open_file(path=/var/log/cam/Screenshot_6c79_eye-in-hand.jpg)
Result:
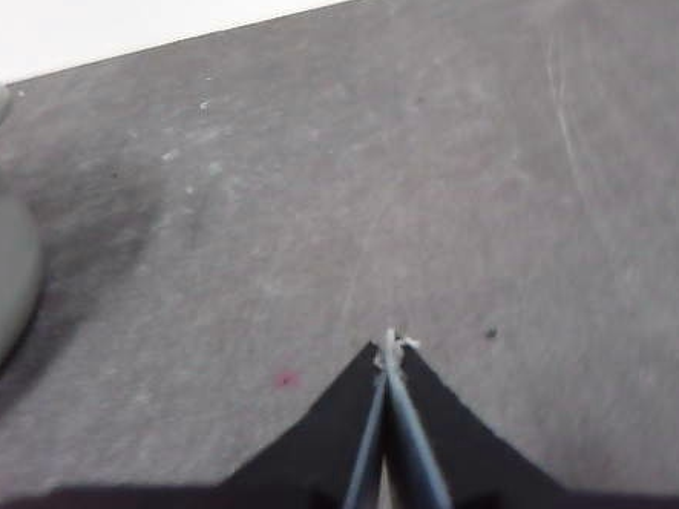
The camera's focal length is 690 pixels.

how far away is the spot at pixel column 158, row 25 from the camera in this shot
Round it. 73 centimetres
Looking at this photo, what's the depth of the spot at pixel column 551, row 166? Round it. 38 centimetres
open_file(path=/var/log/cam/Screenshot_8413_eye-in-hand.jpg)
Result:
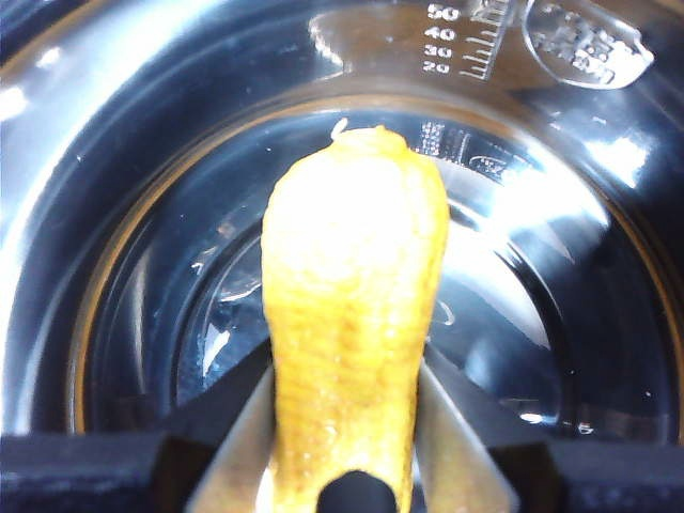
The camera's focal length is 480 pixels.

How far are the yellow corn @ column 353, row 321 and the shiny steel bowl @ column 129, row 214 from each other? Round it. 11 centimetres
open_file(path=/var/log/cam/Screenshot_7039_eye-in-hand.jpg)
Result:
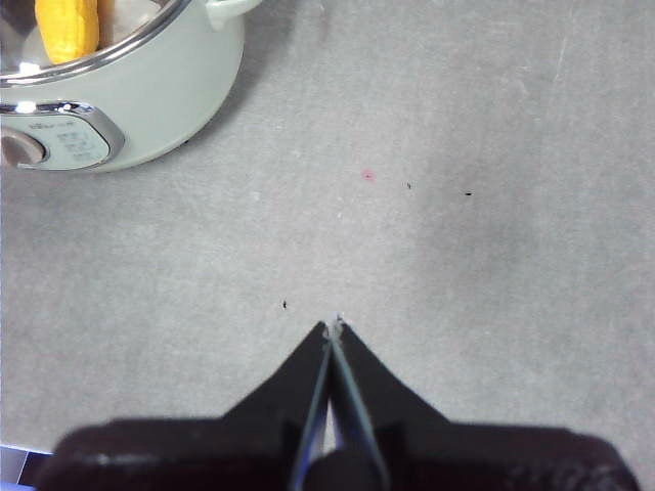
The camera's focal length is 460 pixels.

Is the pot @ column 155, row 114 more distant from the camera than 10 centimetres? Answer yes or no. yes
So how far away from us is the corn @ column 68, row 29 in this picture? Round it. 31 centimetres
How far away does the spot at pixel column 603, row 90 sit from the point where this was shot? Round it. 45 centimetres
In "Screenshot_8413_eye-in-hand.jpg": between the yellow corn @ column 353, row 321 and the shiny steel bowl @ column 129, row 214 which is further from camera the shiny steel bowl
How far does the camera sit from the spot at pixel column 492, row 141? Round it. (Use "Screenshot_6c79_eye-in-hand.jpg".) 42 centimetres
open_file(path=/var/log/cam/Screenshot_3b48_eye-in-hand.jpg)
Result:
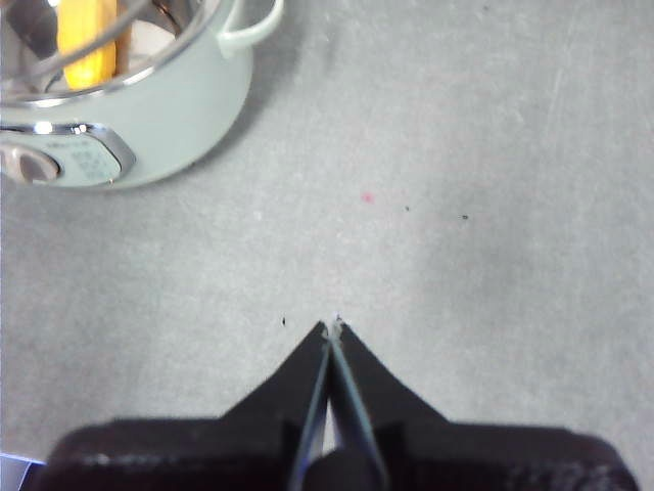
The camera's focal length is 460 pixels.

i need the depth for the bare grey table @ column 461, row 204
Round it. 42 centimetres
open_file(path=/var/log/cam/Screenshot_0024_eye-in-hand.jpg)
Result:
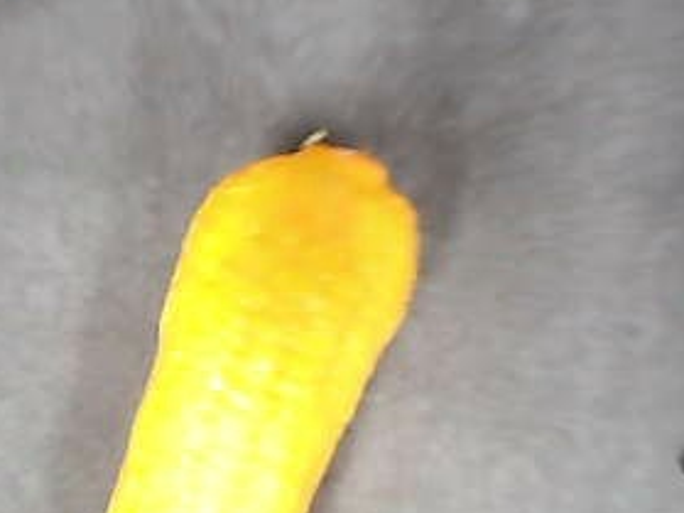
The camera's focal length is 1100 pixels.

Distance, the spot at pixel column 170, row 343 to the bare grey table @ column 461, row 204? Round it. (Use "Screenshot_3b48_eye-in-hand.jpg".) 28 centimetres
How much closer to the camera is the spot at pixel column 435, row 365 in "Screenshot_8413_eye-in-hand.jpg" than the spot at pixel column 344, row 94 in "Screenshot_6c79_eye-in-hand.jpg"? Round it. 42 centimetres
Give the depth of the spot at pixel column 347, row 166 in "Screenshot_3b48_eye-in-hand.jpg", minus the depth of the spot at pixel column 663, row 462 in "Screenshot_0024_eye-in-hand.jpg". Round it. 20 centimetres
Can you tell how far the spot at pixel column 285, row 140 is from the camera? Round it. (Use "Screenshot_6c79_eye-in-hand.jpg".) 49 centimetres
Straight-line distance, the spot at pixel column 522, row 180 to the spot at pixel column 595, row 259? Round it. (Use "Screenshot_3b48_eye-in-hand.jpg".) 10 centimetres
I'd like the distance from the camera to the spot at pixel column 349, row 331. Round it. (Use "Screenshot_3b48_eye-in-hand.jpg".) 12 centimetres
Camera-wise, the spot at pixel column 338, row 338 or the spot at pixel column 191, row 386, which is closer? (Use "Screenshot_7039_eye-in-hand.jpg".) the spot at pixel column 338, row 338
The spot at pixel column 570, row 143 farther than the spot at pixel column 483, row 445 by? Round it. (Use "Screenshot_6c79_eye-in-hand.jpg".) 30 centimetres
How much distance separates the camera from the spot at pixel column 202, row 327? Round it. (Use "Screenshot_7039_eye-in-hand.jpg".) 36 centimetres
